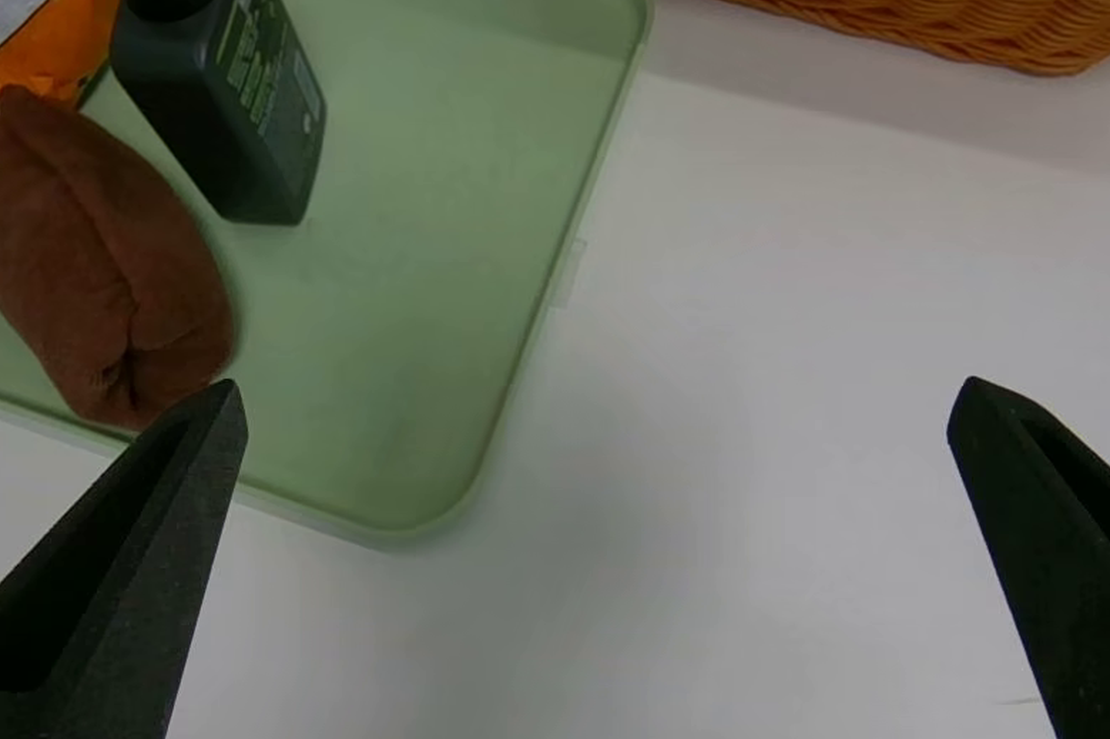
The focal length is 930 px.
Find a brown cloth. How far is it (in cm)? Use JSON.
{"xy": [73, 219], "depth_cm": 30.9}
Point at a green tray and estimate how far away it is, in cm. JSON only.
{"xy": [472, 27], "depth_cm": 39.8}
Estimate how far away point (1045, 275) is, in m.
0.346
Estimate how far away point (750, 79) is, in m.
0.382
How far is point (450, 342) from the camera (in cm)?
35.7
